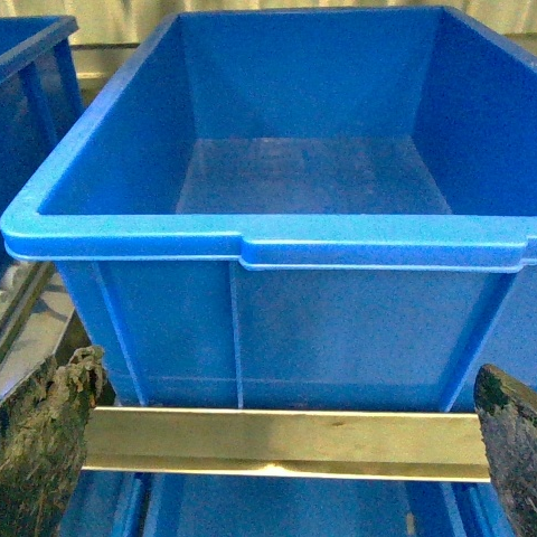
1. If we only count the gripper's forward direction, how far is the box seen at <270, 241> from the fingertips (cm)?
9.0 cm
